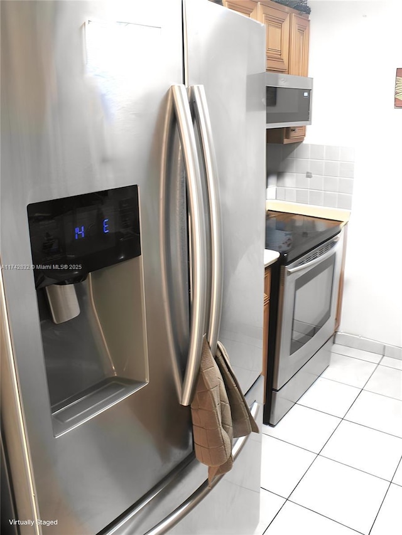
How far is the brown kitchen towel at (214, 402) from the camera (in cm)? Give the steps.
Opposite edges: (204, 338), (217, 476)
True span ~ 31.2 cm
Span in pixels = sqrt((217 - 204)**2 + (476 - 338)**2) = 139 px
Focal length ~ 490 px
Depth = focal length * true span / span in pixels = 490 * 31.2 / 139 = 110.0 cm
